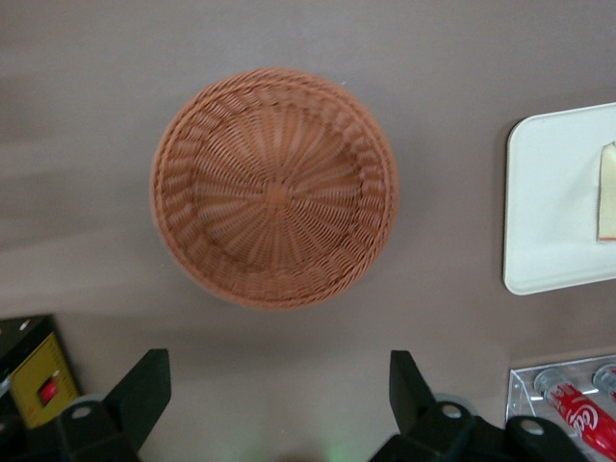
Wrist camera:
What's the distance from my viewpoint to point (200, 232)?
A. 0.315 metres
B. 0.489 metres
B. 0.489 metres

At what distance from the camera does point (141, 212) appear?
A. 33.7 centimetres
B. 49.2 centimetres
B. 49.2 centimetres

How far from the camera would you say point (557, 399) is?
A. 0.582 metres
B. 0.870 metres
A. 0.582 metres

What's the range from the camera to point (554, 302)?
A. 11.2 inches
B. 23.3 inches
B. 23.3 inches

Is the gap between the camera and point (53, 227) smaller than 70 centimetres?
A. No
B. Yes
B. Yes

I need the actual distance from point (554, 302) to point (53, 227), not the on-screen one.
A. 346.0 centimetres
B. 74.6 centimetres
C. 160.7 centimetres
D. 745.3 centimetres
B. 74.6 centimetres

